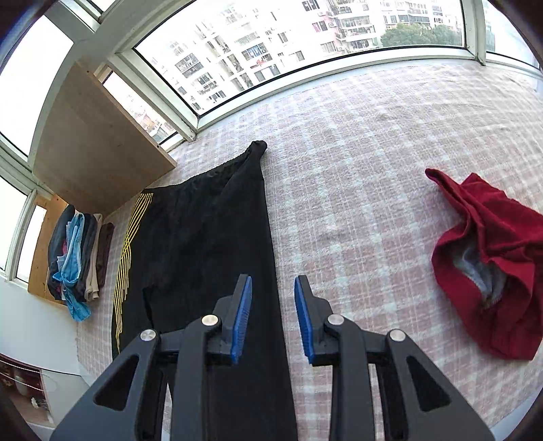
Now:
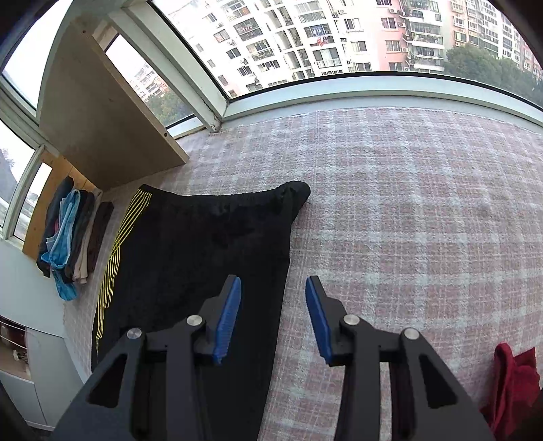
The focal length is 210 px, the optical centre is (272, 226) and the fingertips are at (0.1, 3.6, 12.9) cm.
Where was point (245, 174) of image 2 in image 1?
[223, 154]
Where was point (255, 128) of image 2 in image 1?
[222, 128]
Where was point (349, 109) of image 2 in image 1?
[283, 98]
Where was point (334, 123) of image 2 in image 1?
[274, 109]
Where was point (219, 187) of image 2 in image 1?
[206, 167]
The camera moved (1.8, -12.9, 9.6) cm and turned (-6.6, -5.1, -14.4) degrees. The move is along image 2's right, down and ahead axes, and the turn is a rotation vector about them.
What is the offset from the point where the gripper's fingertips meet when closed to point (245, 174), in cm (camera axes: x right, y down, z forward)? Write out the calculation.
Same point in image 1: (223, 154)
Lens distortion: too large to triangulate
Estimated depth ≈ 27.4 cm
Right of the camera ≈ -3.6 cm
Down from the camera ≈ -7.0 cm
Offset = (right, down, depth) - fingertips = (-3.6, -7.0, 27.4) - (0.1, 3.6, 12.9) = (-3.7, -10.6, 14.5) cm
Would closing now pinch that exact spot? no
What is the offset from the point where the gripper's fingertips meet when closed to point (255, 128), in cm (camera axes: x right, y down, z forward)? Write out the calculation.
Same point in image 1: (222, 128)
Lens distortion: too large to triangulate
Estimated depth ≈ 31.3 cm
Right of the camera ≈ -2.8 cm
Down from the camera ≈ -15.9 cm
Offset = (right, down, depth) - fingertips = (-2.8, -15.9, 31.3) - (0.1, 3.6, 12.9) = (-2.9, -19.5, 18.4) cm
Would closing now pinch that exact spot? no
